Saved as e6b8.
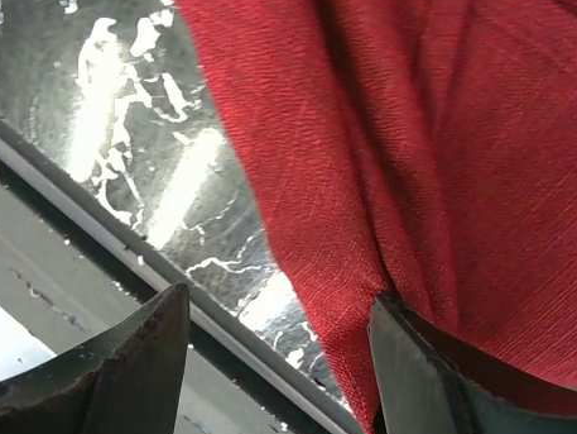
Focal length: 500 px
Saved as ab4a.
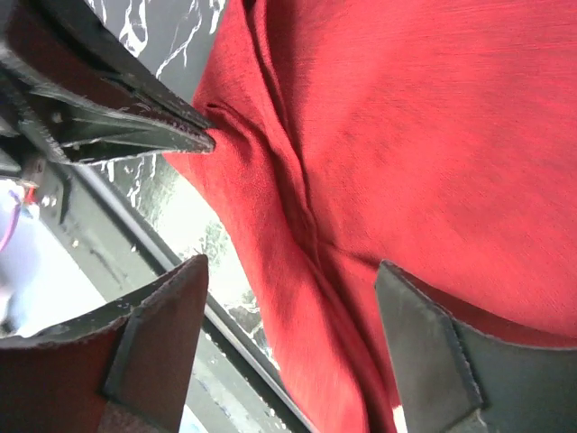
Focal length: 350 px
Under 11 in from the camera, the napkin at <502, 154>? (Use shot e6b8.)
Yep.
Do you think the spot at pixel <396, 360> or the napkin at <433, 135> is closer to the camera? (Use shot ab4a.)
The spot at pixel <396, 360>.
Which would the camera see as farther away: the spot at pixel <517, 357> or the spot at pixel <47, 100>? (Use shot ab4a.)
The spot at pixel <47, 100>.
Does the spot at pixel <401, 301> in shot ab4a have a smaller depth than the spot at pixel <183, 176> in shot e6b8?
Yep.
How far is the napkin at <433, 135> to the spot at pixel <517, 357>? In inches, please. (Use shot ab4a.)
5.0 in.
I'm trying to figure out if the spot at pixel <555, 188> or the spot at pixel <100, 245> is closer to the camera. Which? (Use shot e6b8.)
The spot at pixel <555, 188>.
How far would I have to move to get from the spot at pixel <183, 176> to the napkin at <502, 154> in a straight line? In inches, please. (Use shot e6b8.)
4.5 in.
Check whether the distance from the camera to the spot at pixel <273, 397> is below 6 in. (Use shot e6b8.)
Nope.
